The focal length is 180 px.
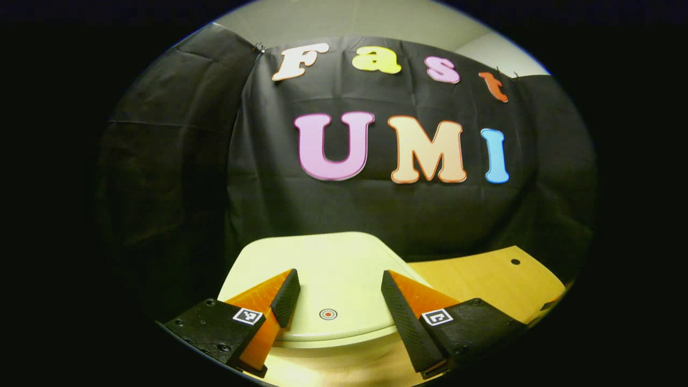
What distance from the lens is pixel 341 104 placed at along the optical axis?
564 millimetres

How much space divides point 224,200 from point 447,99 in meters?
1.113

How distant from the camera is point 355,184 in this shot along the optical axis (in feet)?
1.990

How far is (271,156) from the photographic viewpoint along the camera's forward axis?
2.051 feet

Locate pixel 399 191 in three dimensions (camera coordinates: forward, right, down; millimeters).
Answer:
(596, 202, -17)

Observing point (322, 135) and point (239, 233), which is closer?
point (322, 135)

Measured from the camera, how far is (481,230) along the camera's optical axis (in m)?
0.578

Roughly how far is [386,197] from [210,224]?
0.721 m

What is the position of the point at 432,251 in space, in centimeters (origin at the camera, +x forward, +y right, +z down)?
(64.5, 39.8, 28.7)

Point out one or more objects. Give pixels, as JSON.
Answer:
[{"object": "wooden desktop", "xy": [484, 277]}]

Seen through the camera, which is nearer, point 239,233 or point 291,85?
point 291,85

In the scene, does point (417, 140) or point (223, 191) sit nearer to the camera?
point (417, 140)

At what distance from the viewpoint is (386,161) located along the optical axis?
0.581 metres

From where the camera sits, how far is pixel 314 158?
604 mm

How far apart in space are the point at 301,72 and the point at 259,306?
86.5cm

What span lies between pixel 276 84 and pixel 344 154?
1.693 ft

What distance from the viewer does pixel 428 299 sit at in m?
0.084

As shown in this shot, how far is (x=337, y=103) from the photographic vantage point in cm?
56.6
